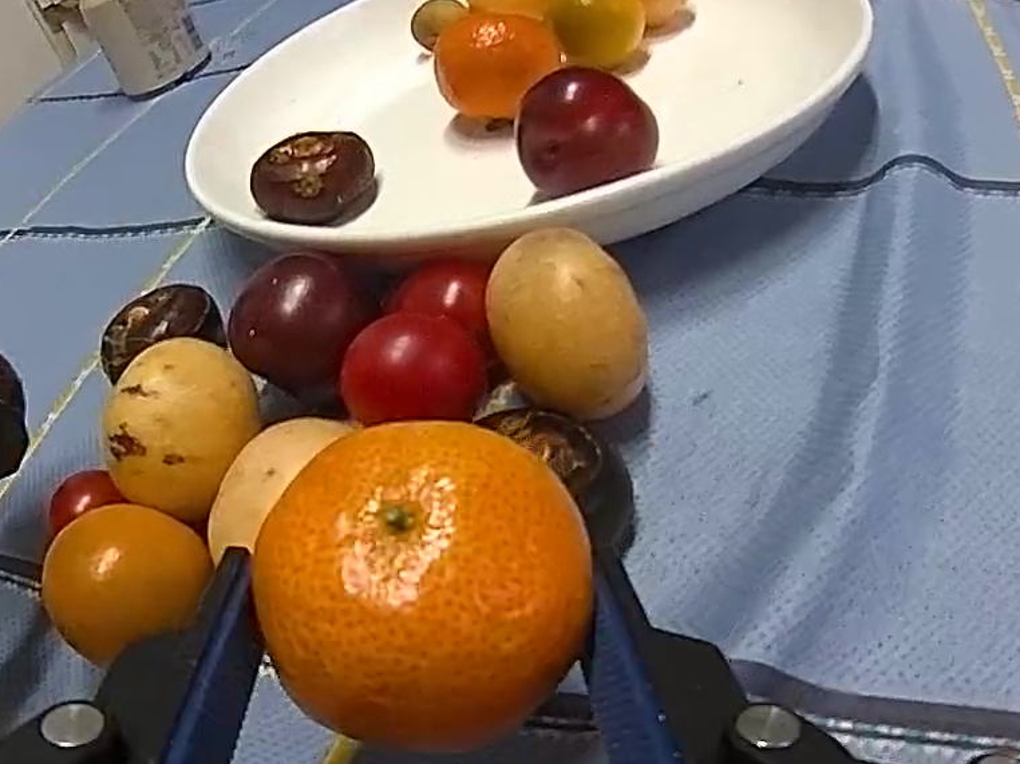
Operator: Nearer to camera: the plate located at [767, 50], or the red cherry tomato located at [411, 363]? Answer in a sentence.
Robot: The red cherry tomato sits closer.
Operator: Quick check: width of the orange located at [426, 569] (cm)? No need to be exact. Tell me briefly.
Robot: Around 5 centimetres, I'd say.
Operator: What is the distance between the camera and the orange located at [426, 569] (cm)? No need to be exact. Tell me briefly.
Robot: Around 10 centimetres.
